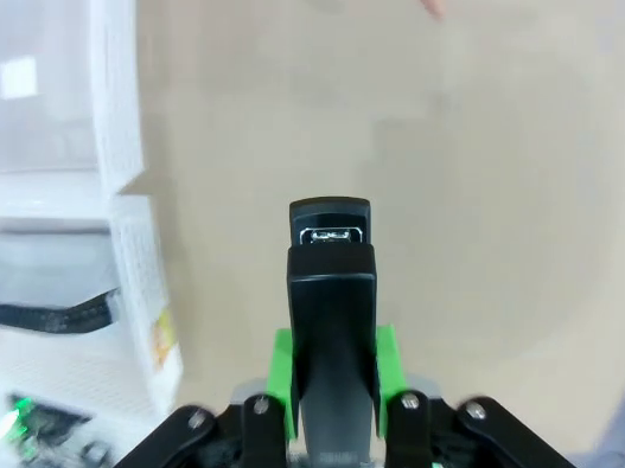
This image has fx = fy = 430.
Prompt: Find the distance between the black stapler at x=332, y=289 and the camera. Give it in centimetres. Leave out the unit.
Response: 11.9

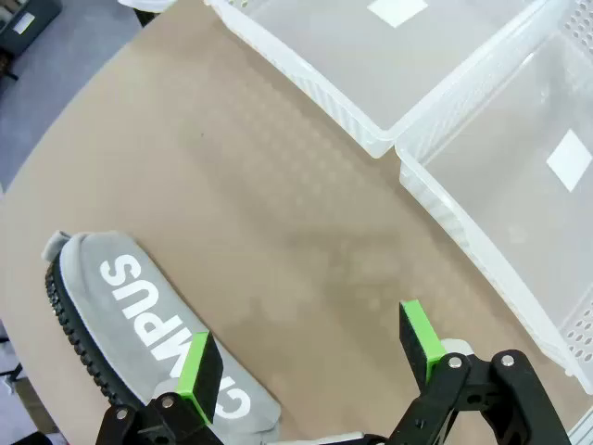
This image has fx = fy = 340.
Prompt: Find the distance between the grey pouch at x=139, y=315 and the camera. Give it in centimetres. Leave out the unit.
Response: 21.6

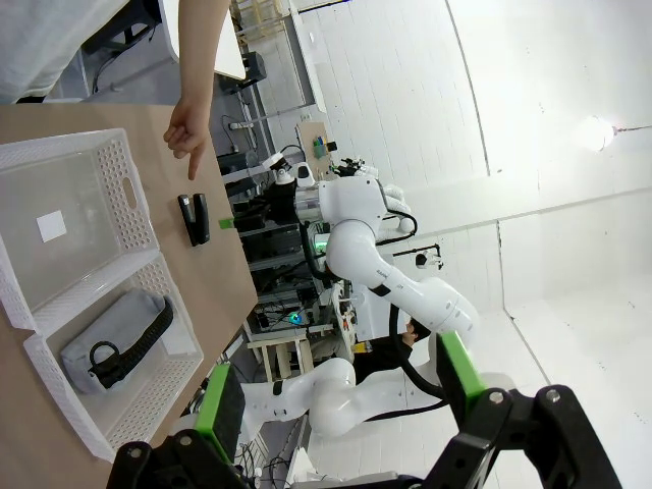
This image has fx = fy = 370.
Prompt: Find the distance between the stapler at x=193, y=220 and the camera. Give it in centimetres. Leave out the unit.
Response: 79.9

